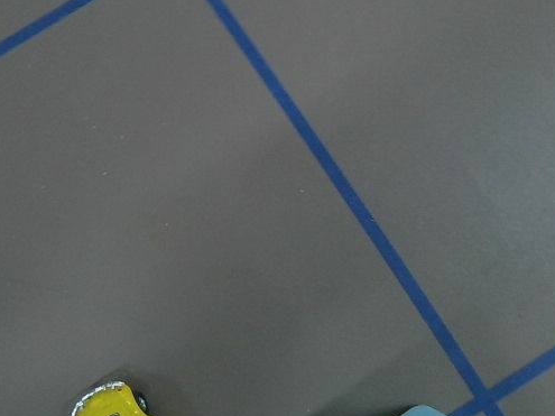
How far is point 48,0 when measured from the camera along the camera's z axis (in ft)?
1.250

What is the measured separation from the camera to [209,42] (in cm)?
38.0

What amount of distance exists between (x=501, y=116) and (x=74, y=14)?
0.321m

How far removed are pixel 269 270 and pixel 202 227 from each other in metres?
0.057

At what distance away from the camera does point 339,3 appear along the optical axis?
0.385 m

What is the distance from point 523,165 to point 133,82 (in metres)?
0.285

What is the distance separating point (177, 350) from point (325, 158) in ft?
0.560

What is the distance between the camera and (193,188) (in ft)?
1.209

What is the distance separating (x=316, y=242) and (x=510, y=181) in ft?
0.470

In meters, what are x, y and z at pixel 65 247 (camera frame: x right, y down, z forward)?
(-0.152, 0.028, 0.363)

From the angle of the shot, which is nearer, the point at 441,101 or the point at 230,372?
the point at 230,372

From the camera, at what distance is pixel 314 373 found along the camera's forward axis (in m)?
0.356

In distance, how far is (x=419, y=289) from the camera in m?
0.364

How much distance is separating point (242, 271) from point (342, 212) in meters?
0.082

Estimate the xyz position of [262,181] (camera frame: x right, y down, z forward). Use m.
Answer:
(-0.011, -0.019, 0.370)

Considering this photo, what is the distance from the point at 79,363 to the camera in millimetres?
355

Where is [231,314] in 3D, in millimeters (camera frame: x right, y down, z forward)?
(-32, 75, 360)

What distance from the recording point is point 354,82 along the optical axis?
1.243 ft

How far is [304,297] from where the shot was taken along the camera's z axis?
0.362 metres
